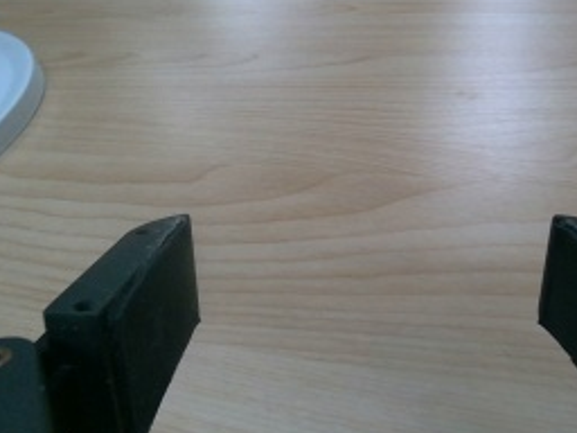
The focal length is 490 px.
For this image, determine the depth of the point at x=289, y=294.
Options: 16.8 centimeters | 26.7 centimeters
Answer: 16.8 centimeters
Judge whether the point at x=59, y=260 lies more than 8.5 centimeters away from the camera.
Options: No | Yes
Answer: Yes
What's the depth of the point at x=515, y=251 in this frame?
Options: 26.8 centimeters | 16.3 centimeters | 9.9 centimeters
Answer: 16.3 centimeters
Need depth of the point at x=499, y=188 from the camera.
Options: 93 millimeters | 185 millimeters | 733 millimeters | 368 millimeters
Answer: 185 millimeters
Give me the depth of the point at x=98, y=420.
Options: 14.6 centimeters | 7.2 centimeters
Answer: 7.2 centimeters
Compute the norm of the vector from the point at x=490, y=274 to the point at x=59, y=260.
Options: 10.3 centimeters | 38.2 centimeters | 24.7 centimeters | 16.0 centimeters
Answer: 16.0 centimeters
